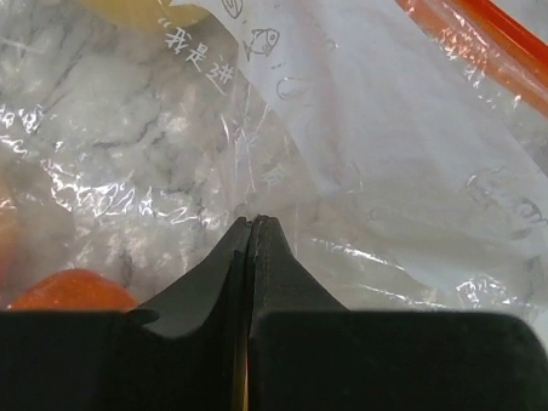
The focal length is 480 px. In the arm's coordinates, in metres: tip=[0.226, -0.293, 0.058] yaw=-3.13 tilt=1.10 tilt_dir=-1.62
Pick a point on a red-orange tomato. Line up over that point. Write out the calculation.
Red-orange tomato: at (72, 289)
Spot straight below the gripper: (246, 238)
Offset right in the picture ≈ -0.052 m
Offset up in the picture ≈ -0.018 m
Picture right, in the arm's axes = (cos(yaw), sin(yaw)) = (cos(-3.13), sin(-3.13)) = (-1.000, -0.012)
Picture up, in the arm's axes = (-sin(yaw), cos(yaw)) = (0.012, -1.000)
Move = offset right × picture right + offset up × picture up = -0.052 × (-1.000, -0.012) + (-0.018) × (0.012, -1.000) = (0.052, 0.019) m
New position = tip + move = (0.226, -0.293) + (0.052, 0.019) = (0.278, -0.274) m
Length of the move = √(0.052² + 0.019²) = 0.055 m
Already lined up (within 0.02 m)? 0.055 ≥ 0.02, so no
